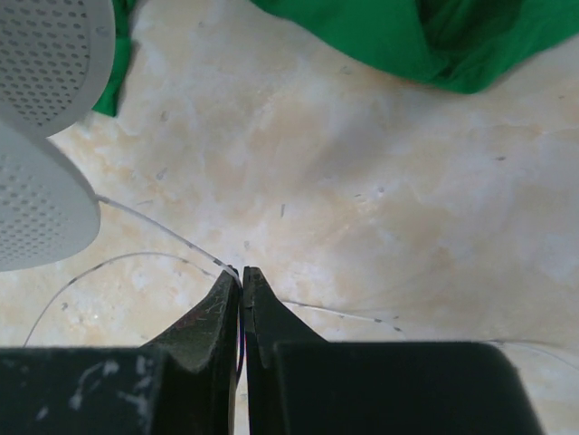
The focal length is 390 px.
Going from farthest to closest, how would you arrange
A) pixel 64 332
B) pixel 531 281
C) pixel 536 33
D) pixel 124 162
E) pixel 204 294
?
1. pixel 64 332
2. pixel 124 162
3. pixel 204 294
4. pixel 531 281
5. pixel 536 33

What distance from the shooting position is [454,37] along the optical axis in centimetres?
18.3

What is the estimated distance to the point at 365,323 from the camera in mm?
213

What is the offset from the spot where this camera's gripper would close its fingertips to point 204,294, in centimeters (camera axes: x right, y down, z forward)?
(-3.8, 2.8, 10.2)

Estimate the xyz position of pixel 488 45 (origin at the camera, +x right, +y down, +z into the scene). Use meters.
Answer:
(0.083, -0.072, 0.170)

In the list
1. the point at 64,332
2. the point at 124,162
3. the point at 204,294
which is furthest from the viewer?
the point at 64,332

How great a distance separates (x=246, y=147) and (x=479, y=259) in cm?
13.7

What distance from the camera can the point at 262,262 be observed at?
23.4cm

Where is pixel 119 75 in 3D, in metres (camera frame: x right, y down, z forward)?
(-0.119, -0.099, 0.264)

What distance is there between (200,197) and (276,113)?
0.234 ft

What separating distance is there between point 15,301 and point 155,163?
198 mm

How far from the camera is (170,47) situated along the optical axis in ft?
0.827

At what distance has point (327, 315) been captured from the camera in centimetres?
22.0

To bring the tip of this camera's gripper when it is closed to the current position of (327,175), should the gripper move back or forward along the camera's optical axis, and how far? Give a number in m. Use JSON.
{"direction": "forward", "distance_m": 0.069}

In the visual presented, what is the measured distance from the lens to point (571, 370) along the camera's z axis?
0.593 feet

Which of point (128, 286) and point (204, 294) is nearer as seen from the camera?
point (204, 294)

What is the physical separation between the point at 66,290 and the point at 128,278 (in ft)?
0.226

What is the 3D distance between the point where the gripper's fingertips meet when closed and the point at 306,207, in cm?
8.3

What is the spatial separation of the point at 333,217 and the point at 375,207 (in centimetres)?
2.3

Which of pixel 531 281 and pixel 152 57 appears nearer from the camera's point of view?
pixel 531 281

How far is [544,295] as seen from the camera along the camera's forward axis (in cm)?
18.3

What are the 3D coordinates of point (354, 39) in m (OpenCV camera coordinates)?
(0.029, -0.082, 0.183)

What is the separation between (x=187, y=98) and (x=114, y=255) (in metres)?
0.126

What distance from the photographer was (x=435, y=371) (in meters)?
0.034

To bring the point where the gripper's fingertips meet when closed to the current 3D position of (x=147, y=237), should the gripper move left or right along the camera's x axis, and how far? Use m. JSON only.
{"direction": "left", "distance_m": 0.081}

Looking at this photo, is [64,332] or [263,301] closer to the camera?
[263,301]

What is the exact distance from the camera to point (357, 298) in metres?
0.214
